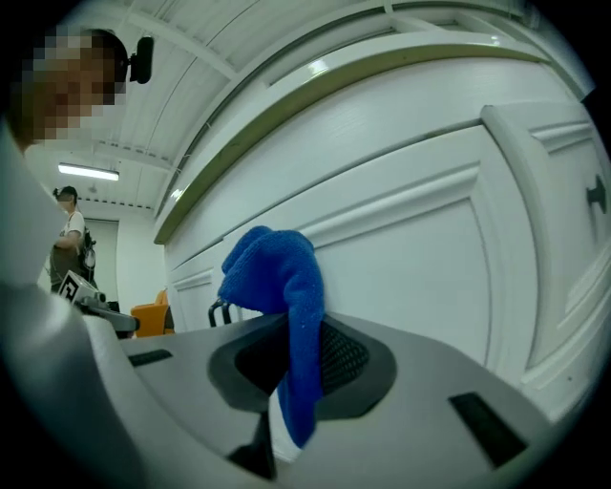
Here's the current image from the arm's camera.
Let me know the depth of the cloth at (282, 292). Roughly is fine.
Depth: 97 millimeters.
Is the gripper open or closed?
The gripper looks closed on the cloth.
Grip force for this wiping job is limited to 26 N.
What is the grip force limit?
The grip force limit is 26 N.
What depth does the camera see pixel (337, 216) at? Roughly is fine.
It's 108 millimeters away.
how far the cloth at (282, 292) from the door panel at (410, 278)
Roughly is fine.
Straight line: 90 millimeters.
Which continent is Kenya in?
Kenya is in Africa.
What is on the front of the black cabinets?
The cabinets are white, not black, and have raised trim on their fronts.
How far away from the viewer does the door panel at (410, 278) sit? Roughly is fine.
Depth: 85 millimeters.
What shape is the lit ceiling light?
long thin rectangle
